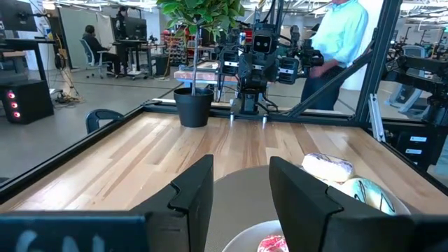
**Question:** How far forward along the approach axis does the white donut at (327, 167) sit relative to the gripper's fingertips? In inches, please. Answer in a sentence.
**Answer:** The fingertips would come level with the white donut at (327, 167) after a forward move of 9.1 in.

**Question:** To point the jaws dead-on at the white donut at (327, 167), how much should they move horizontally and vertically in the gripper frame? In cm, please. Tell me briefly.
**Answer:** Move 15.5 cm to the right and 13.1 cm down.

